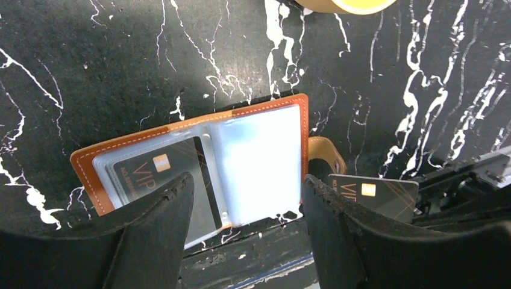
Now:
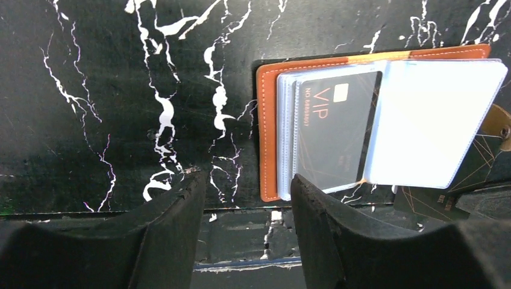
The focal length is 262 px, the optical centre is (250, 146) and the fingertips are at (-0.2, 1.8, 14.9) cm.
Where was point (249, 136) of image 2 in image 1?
[89, 219]
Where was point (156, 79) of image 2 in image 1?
out of view
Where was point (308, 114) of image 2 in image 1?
[134, 188]
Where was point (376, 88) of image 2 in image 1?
[198, 150]
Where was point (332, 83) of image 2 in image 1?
[148, 158]
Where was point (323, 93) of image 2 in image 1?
[142, 167]
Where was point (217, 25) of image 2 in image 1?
out of view
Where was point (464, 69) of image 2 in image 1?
[275, 116]
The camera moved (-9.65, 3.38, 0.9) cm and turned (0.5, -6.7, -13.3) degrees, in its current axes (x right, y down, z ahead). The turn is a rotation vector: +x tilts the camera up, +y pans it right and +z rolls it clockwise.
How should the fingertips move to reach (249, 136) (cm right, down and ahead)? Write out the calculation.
Same point in image 1: (89, 219)
Lens distortion: small
With the camera's turn undone = (89, 219) rotated by (-0.5, 6.7, 13.3) degrees = (116, 183)
Parallax in x = 116 - 249 = -133 px
Pixels from centre = 116 - 250 = -134 px
Depth = (focal length * move right - pixels from centre * move ahead) / parallax = (262 * (-9.65) - (-134) * 0.9) / (-133) = (-2528.3 - (-120.6)) / (-133) = -2407.7 / (-133) = 18.1 cm
Right of the camera = (x - centre x) * depth / focal length = (249 - 250) * 18.1 / 262 = -0.1 cm
Down from the camera = (y - centre y) * depth / focal length = (136 - 146) * 18.1 / 262 = -0.7 cm
Offset = (right, down, depth) - fingertips = (-0.1, -0.7, 18.1) - (-0.2, 1.8, 14.9) = (0.1, -2.5, 3.2) cm
Is that point where the fingertips would close? no
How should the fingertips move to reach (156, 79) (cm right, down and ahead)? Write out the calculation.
Same point in image 1: out of view, so can't triangulate
Depth ~ 14.9 cm
Right of the camera = (x - centre x) * depth / focal length = (156 - 250) * 14.9 / 262 = -5.3 cm
Down from the camera = (y - centre y) * depth / focal length = (79 - 146) * 14.9 / 262 = -3.8 cm
Offset = (right, down, depth) - fingertips = (-5.3, -3.8, 14.9) - (-0.2, 1.8, 14.9) = (-5.1, -5.6, 0.0) cm
Is that point where the fingertips would close? no
